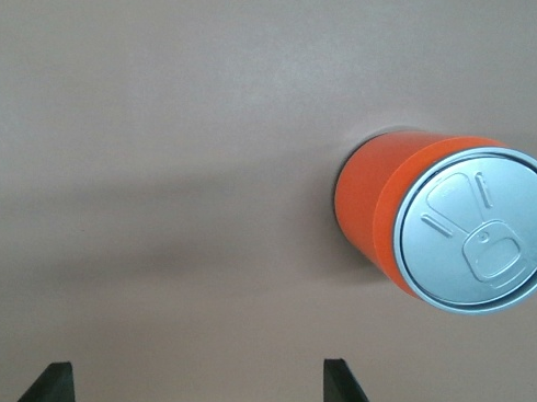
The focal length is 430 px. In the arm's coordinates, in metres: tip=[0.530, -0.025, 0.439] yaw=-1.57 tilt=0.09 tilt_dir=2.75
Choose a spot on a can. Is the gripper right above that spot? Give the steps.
Can: at (459, 216)
Spot straight below the gripper: (227, 190)
Error right in the picture: about 0.222 m
Error up in the picture: about 0.006 m, after correcting for the viewing angle (in raw pixels, the point is below the landing spot)
Picture right, in the arm's axes = (cos(yaw), sin(yaw)) = (cos(-1.57), sin(-1.57)) = (0.001, -1.000)
Picture up, in the arm's axes = (-sin(yaw), cos(yaw)) = (1.000, 0.001)
Move = error right * picture right + error up * picture up = 0.222 * (0.001, -1.000) + 0.006 * (1.000, 0.001) = (0.006, -0.222) m
Target = tip + move = (0.530, -0.025) + (0.006, -0.222) = (0.536, -0.247) m
Length of the move = sqrt(0.006^2 + (-0.222)^2) = 0.222 m
Lined up (within 0.02 m)? 0.222 >= 0.02, so no
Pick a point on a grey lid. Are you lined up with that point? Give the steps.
Grey lid: at (481, 226)
Spot straight below the gripper: (227, 190)
Error right in the picture: about 0.244 m
Error up in the picture: about -0.003 m
Picture right, in the arm's axes = (cos(yaw), sin(yaw)) = (cos(-1.57), sin(-1.57)) = (0.001, -1.000)
Picture up, in the arm's axes = (-sin(yaw), cos(yaw)) = (1.000, 0.001)
Move = error right * picture right + error up * picture up = 0.244 * (0.001, -1.000) + (-0.003) * (1.000, 0.001) = (-0.003, -0.244) m
Target = tip + move = (0.530, -0.025) + (-0.003, -0.244) = (0.527, -0.269) m
Length of the move = sqrt((-0.003)^2 + (-0.244)^2) = 0.244 m
Lined up (within 0.02 m)? 0.244 >= 0.02, so no
